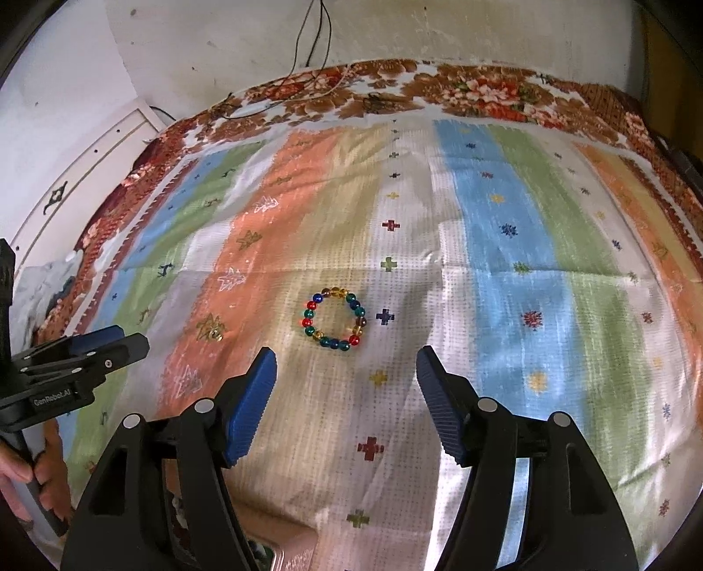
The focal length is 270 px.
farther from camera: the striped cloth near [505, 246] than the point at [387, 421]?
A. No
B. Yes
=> B
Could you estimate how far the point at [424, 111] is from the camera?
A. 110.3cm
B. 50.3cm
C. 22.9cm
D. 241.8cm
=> B
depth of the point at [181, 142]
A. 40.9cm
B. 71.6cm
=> B
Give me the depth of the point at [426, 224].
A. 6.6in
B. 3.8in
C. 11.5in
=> C
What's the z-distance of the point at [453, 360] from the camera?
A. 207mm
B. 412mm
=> A
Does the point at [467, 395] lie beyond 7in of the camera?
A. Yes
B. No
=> B
